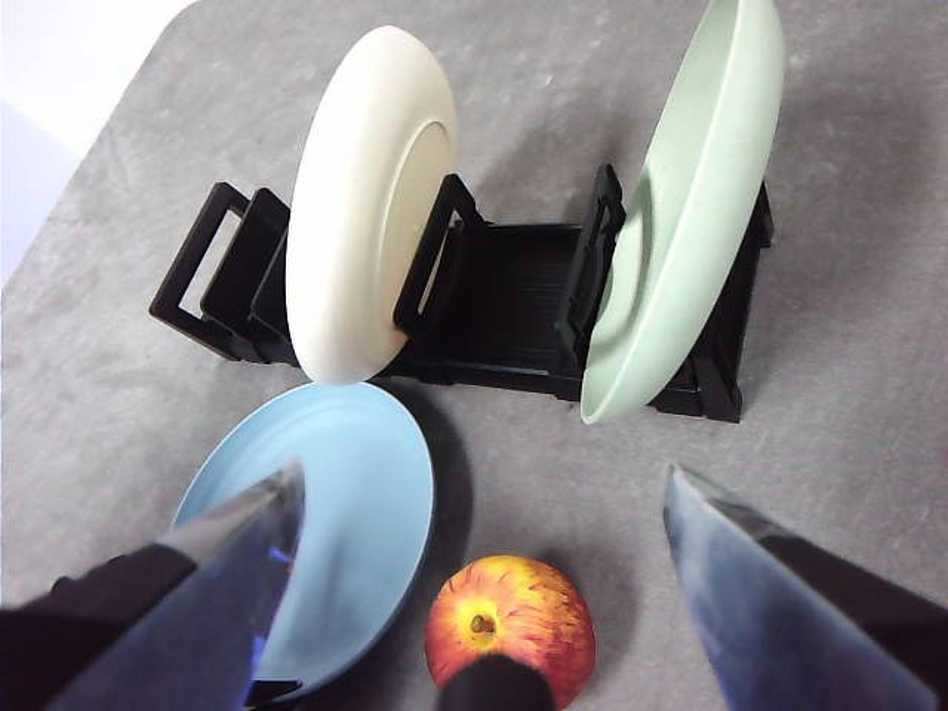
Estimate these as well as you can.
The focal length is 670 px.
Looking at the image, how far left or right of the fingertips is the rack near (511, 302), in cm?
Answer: The sideways correction needed to align the end effector with the rack near (511, 302) is 1.8 centimetres right.
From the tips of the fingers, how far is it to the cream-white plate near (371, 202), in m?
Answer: The gap between the jaw tips and the cream-white plate near (371, 202) is about 0.202 metres.
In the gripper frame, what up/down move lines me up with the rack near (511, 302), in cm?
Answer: The gripper's vertical error to the rack near (511, 302), expressed in its own frame, is 5.4 centimetres down.
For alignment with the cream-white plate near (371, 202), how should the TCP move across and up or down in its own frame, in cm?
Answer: To line the gripper up with the cream-white plate near (371, 202) in its own frame, it should move 5.2 centimetres left and 2.7 centimetres up.
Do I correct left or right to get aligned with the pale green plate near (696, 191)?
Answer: The side of the gripper that the pale green plate near (696, 191) is on is the right.
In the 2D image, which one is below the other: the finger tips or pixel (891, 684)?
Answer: Pixel (891, 684) appears below the finger tips in the 2D image.
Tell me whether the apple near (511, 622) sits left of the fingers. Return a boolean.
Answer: false
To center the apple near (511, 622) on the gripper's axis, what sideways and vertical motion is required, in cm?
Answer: In the end effector's frame, pointing the fingers straight at the apple near (511, 622) calls for a shift of 1.1 centimetres right and 13.3 centimetres down.
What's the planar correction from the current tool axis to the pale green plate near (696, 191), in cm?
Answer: The alignment correction needed for the pale green plate near (696, 191) in the gripper's own frame is 6.5 centimetres right and 4.5 centimetres up.
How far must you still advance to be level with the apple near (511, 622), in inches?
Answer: Along the tool axis, the apple near (511, 622) sits beyond the tool tip by 4.1 inches.
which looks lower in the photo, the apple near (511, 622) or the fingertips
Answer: The apple near (511, 622) is lower in the photo.
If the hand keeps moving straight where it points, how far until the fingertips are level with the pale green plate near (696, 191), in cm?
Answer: To be level with the pale green plate near (696, 191), the gripper must still advance 9.3 centimetres.
